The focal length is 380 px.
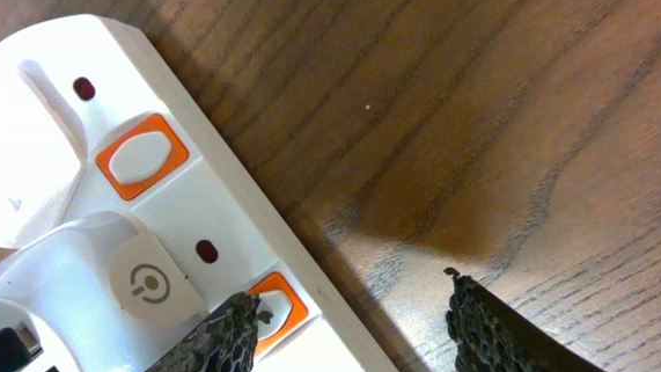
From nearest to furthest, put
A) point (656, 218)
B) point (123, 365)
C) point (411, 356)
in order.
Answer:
point (123, 365)
point (656, 218)
point (411, 356)

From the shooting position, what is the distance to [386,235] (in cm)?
11.5

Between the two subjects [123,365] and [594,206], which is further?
[594,206]

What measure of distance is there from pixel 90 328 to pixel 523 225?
10.7 centimetres

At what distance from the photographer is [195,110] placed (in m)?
0.116

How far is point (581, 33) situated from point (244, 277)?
10.9 cm

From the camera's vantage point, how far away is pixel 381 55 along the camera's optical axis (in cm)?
10.5

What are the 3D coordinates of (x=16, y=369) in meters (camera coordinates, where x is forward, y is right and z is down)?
(0.069, -0.057, 0.033)

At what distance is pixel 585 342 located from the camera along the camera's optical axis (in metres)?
0.107

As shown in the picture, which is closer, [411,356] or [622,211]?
[622,211]

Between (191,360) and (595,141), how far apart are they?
10.8cm

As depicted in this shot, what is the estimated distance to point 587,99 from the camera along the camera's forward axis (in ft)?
0.314

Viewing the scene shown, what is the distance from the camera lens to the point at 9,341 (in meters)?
0.070

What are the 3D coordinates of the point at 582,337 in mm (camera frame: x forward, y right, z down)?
(107, 73, 44)

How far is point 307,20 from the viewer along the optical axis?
10.8cm

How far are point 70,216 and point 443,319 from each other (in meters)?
0.114

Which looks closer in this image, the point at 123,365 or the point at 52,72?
the point at 123,365

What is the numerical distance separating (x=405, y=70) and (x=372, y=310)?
0.244 feet

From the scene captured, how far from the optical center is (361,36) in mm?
106

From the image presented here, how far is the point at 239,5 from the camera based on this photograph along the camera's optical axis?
11.2 cm

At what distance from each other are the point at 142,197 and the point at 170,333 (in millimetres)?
40

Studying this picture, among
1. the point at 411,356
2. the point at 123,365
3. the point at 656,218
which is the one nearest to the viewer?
the point at 123,365

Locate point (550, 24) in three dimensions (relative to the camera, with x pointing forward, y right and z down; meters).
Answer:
(0.095, 0.057, -0.041)
